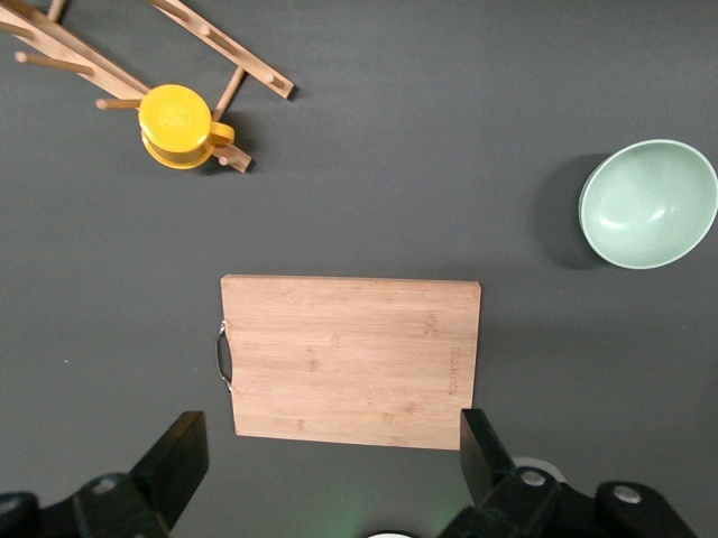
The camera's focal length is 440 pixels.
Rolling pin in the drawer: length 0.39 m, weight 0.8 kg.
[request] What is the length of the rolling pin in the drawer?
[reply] 0.39 m
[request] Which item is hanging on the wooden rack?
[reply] The yellow mug is hanging on the wooden rack.
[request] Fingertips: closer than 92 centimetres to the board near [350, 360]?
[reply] yes
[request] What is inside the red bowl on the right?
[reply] The bowl is pale green, and it's empty.
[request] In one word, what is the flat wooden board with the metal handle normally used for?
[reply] Cutting
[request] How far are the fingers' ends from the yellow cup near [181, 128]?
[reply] roughly 37.2 centimetres
